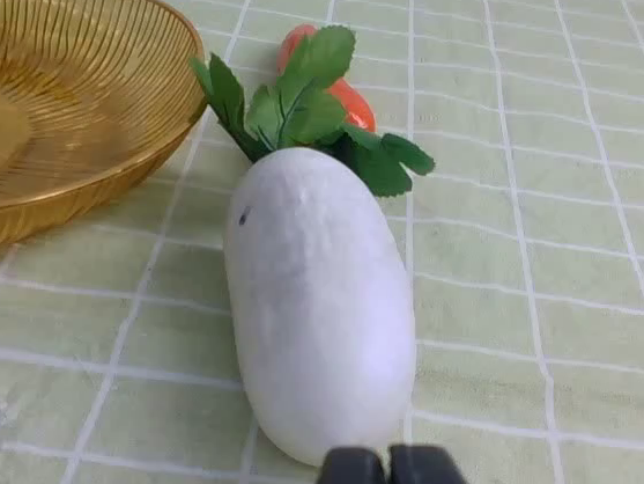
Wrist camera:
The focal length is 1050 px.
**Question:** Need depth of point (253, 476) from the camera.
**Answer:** Along the camera's viewing axis, point (253, 476) is 0.308 metres out.

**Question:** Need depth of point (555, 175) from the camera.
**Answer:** Along the camera's viewing axis, point (555, 175) is 0.488 metres out.

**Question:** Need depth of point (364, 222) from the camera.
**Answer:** Along the camera's viewing axis, point (364, 222) is 0.335 metres out.

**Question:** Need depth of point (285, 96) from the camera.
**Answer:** Along the camera's viewing axis, point (285, 96) is 0.390 metres out.

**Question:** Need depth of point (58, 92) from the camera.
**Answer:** Along the camera's viewing axis, point (58, 92) is 0.481 metres out.

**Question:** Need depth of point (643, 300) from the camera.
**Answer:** Along the camera's viewing axis, point (643, 300) is 0.411 metres out.

